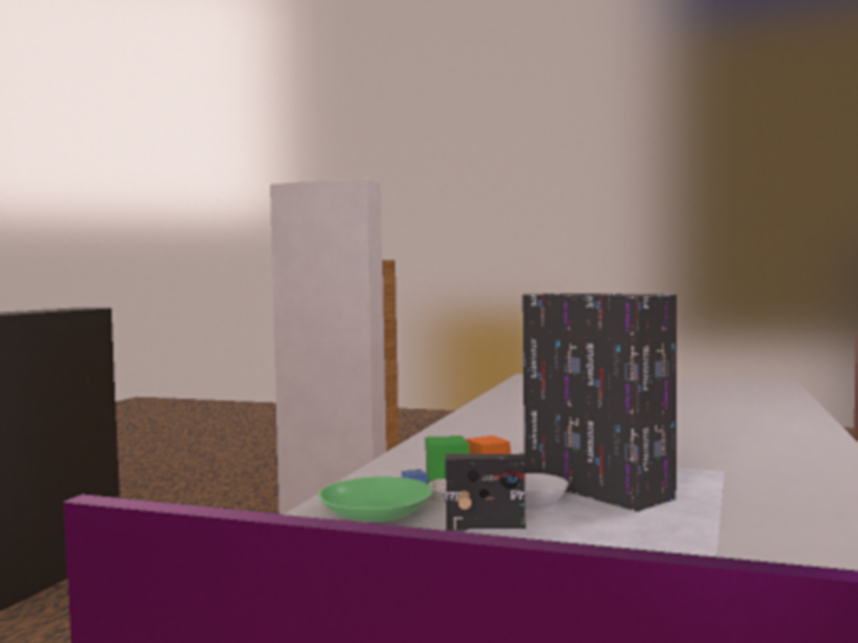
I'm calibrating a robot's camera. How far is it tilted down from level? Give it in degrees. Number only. 4
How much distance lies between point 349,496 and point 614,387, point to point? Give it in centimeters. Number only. 35.7
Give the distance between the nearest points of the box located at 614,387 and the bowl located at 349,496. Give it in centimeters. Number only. 16.8
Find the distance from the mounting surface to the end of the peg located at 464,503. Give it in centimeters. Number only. 2.2
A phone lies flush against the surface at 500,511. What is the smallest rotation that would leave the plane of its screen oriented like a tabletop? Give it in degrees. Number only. 90
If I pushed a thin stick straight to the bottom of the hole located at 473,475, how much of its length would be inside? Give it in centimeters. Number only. 1.0
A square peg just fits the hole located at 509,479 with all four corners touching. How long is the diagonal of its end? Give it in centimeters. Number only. 2.2
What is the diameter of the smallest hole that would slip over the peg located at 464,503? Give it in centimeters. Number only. 1.3
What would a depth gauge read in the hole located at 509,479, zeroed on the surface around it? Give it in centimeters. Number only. 1.4
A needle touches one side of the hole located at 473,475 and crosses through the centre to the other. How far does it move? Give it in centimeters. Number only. 1.4
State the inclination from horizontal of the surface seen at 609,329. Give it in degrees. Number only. 90
